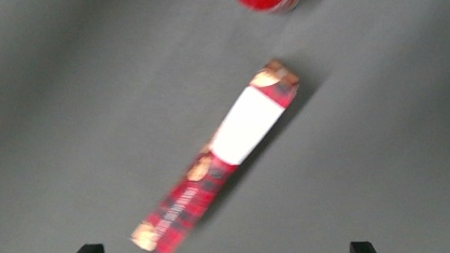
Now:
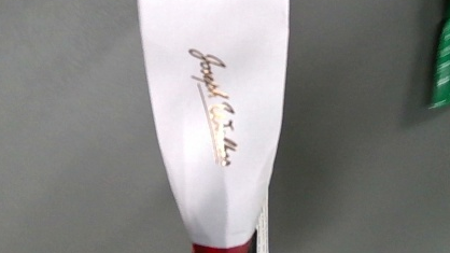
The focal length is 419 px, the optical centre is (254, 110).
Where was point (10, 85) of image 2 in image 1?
[167, 114]
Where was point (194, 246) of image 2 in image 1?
on the gripper
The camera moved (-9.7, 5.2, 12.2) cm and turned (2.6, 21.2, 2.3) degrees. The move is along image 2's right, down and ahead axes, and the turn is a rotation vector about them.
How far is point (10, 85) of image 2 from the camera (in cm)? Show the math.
Match in image 1: (167, 114)
Lens distortion: small
Corrected for the turn = (167, 114) rotated by (-2.6, -21.2, -2.3) degrees = (-17, 143)
Parallax in y = 143 - 85 = 58 px
Pixels from centre = 143 - 110 = 33 px
Depth = (focal length * move down - pixels from centre * move ahead) / parallax = (419 * 5.2 - 33 * 12.2) / 58 = (2178.8 - 402.6) / 58 = 1776.2 / 58 = 30.6 cm
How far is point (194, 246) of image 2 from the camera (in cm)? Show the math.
Match in image 1: it moves with the camera, so can't triangulate
Depth ≈ 12.9 cm
